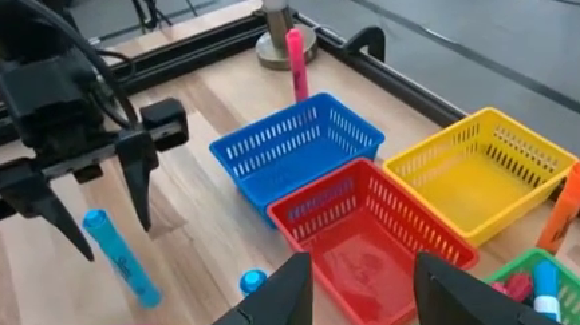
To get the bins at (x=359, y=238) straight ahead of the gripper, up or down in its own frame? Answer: Down.
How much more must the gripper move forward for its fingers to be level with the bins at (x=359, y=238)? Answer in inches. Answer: 11.4 in.
